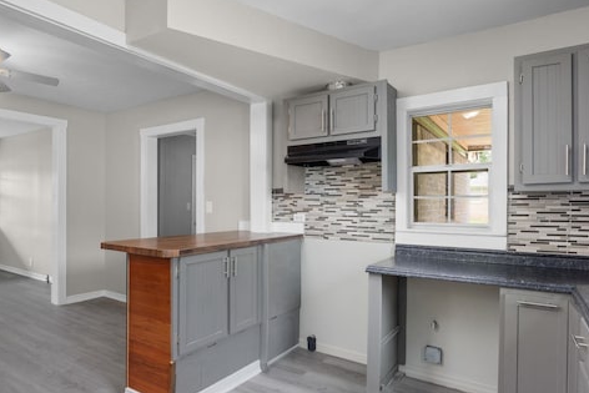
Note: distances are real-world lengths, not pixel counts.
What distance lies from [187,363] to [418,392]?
1.63m

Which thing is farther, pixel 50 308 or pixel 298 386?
pixel 50 308

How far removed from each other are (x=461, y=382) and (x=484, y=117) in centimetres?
195

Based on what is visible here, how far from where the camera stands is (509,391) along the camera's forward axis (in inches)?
83.8

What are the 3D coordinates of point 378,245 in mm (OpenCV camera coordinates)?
(665, 392, 3188)

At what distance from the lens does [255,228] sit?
3602 millimetres

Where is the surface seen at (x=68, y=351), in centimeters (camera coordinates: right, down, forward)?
(-198, 135, 319)

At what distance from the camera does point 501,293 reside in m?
2.15

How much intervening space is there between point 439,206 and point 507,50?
3.86 ft

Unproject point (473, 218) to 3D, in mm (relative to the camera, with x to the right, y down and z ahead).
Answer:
(1334, 171, 3063)

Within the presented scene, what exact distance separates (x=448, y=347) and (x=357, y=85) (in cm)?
204

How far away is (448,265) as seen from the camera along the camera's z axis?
2.73 metres

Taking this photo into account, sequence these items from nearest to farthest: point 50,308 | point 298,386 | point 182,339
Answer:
point 182,339 → point 298,386 → point 50,308

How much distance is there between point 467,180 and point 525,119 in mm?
696

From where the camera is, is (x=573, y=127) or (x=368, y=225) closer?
(x=573, y=127)

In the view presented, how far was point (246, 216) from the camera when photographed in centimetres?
390

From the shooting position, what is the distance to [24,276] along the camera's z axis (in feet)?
20.1

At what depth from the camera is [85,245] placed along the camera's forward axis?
4.90 metres

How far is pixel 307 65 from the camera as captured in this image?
276 centimetres

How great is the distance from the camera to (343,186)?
337 centimetres

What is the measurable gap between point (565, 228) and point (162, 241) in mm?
2631

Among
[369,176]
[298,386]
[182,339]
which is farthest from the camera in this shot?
[369,176]
